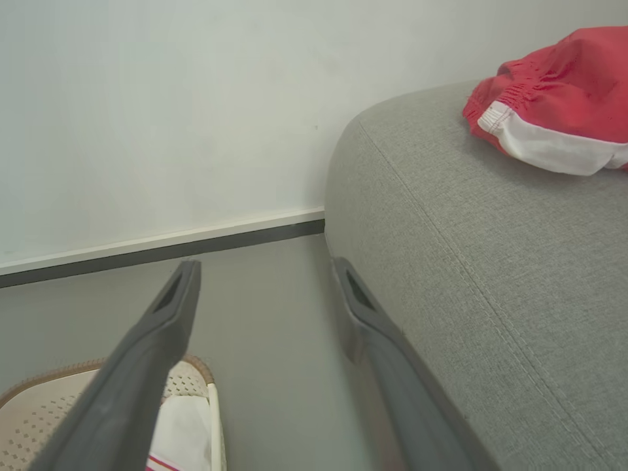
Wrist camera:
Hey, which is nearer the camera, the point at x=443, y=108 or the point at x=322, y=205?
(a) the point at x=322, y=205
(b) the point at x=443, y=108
b
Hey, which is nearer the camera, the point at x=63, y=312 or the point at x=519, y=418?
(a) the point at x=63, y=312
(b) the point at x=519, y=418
b
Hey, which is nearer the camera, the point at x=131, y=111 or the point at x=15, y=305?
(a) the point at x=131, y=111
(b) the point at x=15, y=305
a
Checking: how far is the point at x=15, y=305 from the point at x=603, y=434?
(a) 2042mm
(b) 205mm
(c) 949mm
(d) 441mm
c
